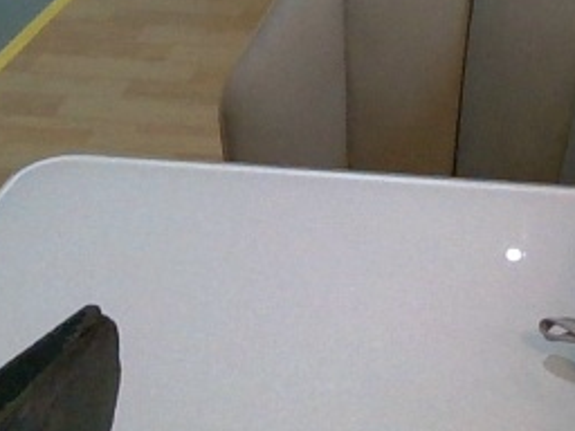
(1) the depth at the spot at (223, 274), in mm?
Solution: From where the picture was taken, the spot at (223, 274) is about 684 mm away.
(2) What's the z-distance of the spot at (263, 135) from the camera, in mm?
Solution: The spot at (263, 135) has a depth from the camera of 893 mm.
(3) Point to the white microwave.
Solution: I don't see the white microwave anywhere in the frame.
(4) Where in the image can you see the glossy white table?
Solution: (335, 349)
